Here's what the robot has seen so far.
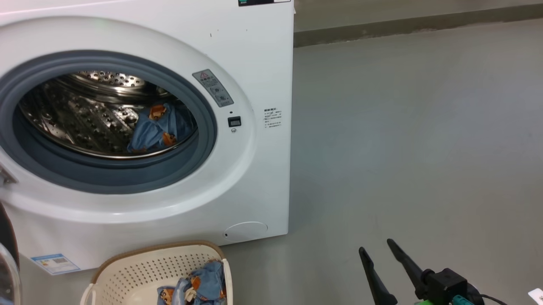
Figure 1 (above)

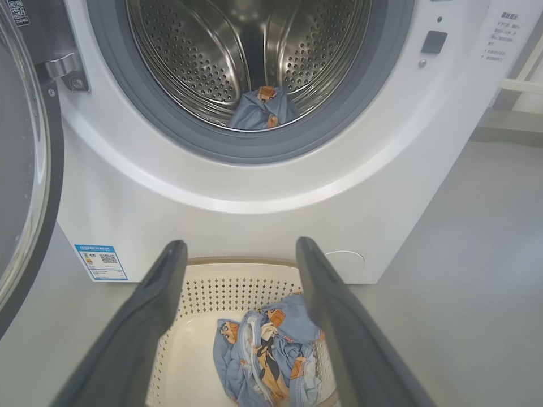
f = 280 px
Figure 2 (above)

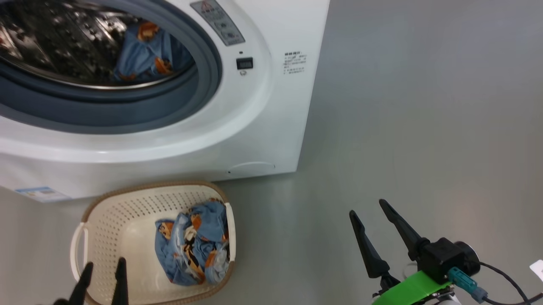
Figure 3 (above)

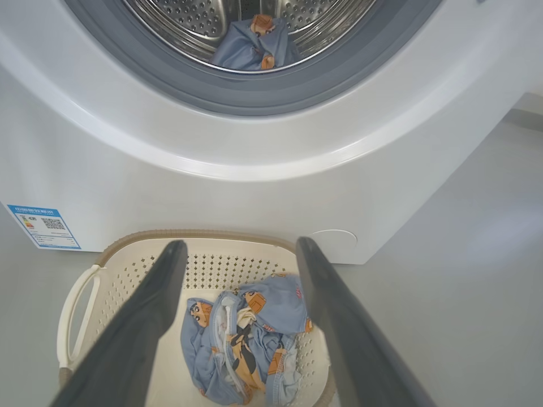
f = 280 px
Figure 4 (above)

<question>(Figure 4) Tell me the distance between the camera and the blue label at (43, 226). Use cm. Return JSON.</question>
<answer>{"result_cm": 37.0}</answer>
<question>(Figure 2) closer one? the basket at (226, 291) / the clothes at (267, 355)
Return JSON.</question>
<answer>{"result": "clothes"}</answer>
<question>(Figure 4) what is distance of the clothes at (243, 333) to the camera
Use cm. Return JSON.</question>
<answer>{"result_cm": 37.9}</answer>
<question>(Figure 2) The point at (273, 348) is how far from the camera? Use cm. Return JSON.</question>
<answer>{"result_cm": 43.0}</answer>
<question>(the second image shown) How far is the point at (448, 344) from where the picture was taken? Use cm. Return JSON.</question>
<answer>{"result_cm": 53.5}</answer>
